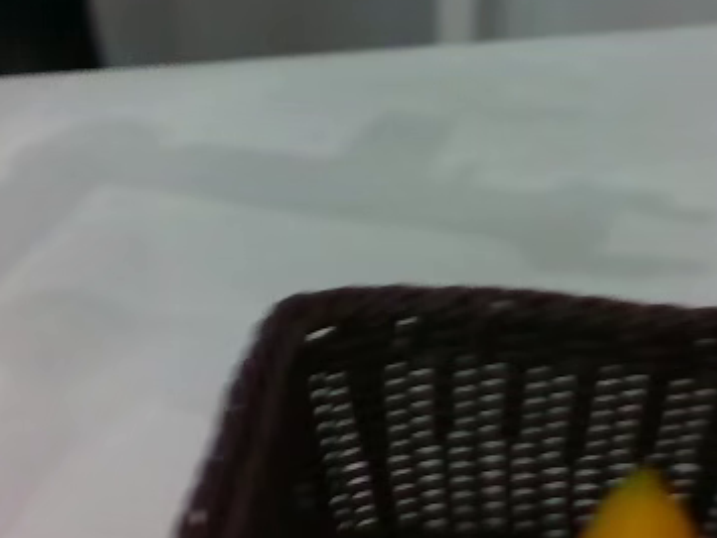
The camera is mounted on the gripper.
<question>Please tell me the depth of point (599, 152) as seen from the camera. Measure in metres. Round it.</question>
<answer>About 0.75 m.</answer>
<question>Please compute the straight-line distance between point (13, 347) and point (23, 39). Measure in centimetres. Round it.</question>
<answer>Just about 64 cm.</answer>
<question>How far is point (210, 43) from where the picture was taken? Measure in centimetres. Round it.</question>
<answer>Roughly 184 cm.</answer>
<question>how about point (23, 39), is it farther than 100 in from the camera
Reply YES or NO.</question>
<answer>NO</answer>
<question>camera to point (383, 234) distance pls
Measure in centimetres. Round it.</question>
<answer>Depth: 67 cm.</answer>
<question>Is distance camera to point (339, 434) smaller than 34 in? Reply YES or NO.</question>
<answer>YES</answer>
